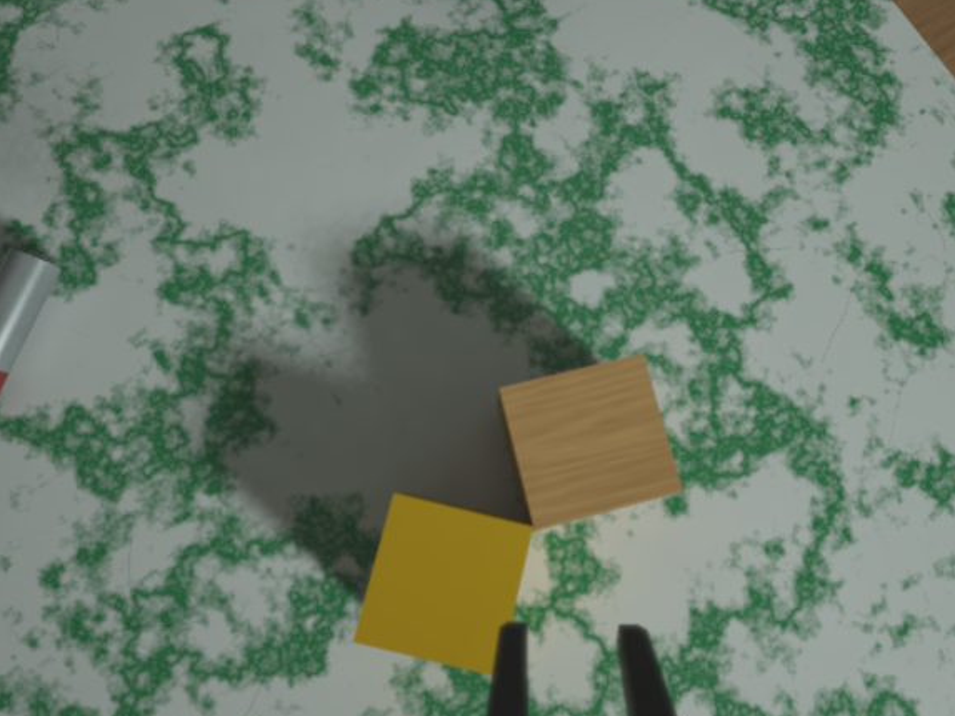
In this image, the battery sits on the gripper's left.
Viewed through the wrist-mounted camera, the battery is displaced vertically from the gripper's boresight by 2.2 cm up.
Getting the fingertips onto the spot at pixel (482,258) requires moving 2.3 cm left, 2.8 cm up and 13.8 cm forward.
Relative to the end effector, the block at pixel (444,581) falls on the left.
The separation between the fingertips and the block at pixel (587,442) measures 7.5 cm.
